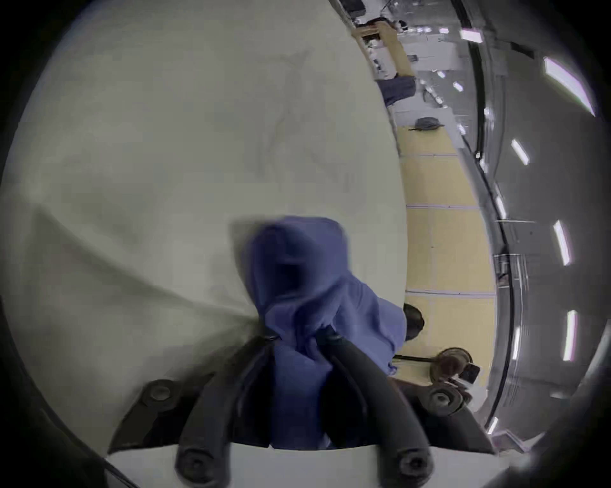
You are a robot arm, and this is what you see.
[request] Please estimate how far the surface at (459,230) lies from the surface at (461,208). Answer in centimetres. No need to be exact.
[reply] Approximately 30 cm
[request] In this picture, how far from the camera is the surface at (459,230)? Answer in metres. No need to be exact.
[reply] Approximately 1.45 m
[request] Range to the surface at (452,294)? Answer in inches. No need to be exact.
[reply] Approximately 50 in
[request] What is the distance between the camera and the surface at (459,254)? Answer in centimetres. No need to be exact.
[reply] Approximately 136 cm
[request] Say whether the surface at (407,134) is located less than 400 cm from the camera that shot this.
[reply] Yep
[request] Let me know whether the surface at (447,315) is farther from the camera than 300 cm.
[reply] Nope
